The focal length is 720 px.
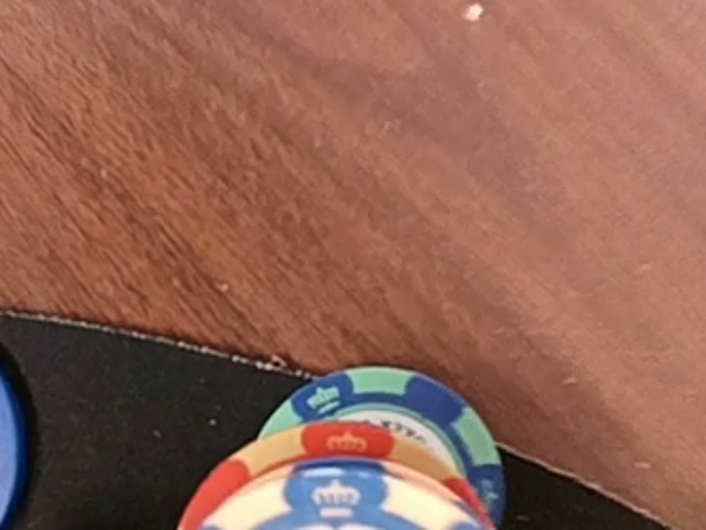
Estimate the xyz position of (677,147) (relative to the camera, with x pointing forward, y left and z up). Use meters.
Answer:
(0.134, -0.065, 0.023)

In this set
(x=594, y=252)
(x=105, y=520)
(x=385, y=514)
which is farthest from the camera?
(x=594, y=252)

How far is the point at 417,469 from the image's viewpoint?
0.270ft

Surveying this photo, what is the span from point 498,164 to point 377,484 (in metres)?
0.074

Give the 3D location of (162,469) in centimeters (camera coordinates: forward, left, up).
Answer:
(11.0, 3.0, -3.3)

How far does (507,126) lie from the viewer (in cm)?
13.3

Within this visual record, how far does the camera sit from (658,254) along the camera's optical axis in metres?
0.128

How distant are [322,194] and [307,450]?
56mm

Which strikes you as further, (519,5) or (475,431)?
(519,5)

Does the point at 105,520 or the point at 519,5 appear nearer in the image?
the point at 105,520

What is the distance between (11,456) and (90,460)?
13 mm

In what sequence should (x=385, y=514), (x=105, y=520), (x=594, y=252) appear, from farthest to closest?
1. (x=594, y=252)
2. (x=105, y=520)
3. (x=385, y=514)

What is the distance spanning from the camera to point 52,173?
126mm

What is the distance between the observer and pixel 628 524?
11.1 centimetres

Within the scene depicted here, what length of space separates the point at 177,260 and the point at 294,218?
0.022m

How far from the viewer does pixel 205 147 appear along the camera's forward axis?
0.129 meters

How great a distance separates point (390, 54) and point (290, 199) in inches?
1.42

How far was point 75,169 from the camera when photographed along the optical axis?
12.6 centimetres

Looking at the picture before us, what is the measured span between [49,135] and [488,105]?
0.277 feet

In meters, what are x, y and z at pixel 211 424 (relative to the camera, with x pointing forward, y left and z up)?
(0.112, 0.022, -0.026)

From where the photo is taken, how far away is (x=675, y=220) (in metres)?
0.130

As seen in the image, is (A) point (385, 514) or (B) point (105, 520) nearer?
(A) point (385, 514)

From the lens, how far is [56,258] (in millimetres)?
121
